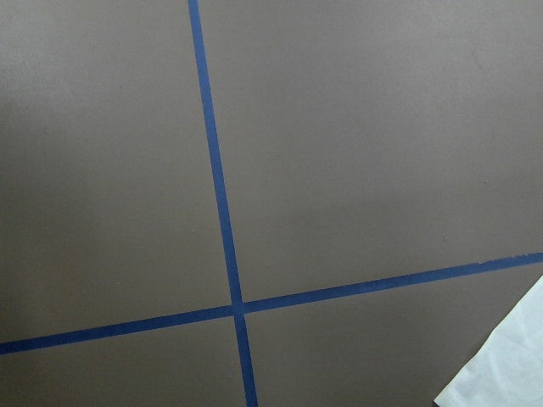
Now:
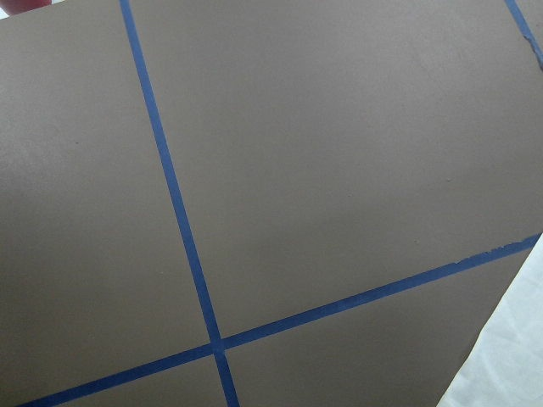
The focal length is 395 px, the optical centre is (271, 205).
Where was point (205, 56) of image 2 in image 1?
[262, 18]
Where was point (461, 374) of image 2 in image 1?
[466, 368]
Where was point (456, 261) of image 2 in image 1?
[480, 262]
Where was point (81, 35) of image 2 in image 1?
out of view
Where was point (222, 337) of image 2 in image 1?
[244, 300]
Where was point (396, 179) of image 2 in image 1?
[435, 173]
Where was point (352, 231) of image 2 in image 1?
[384, 218]
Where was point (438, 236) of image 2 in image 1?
[466, 236]
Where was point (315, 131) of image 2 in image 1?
[362, 112]
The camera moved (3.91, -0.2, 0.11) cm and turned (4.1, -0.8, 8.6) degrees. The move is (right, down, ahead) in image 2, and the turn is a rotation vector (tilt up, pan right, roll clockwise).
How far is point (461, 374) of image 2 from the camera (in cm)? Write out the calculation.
Same point in image 1: (466, 368)
Lens distortion: small
Without the rotation = (466, 368) rotated by (-4.1, 0.8, -8.6) degrees = (504, 370)
Disparity in x = 504 - 461 = 43 px
Pixels from centre = 504 - 271 = 233 px
Depth = (focal length * move right - pixels from centre * move ahead) / disparity = (395 * 3.91 - 233 * 0.11) / 43 = (1544.45 - 25.63) / 43 = 1518.82 / 43 = 35.3 cm
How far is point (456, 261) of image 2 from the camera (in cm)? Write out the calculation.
Same point in image 1: (480, 262)
Lens distortion: small
Without the rotation = (480, 262) rotated by (-4.1, 0.8, -8.6) degrees = (498, 259)
Disparity in x = 498 - 456 = 42 px
Pixels from centre = 498 - 271 = 227 px
Depth = (focal length * move right - pixels from centre * move ahead) / disparity = (395 * 3.91 - 227 * 0.11) / 42 = (1544.45 - 24.97) / 42 = 1519.48 / 42 = 36.2 cm
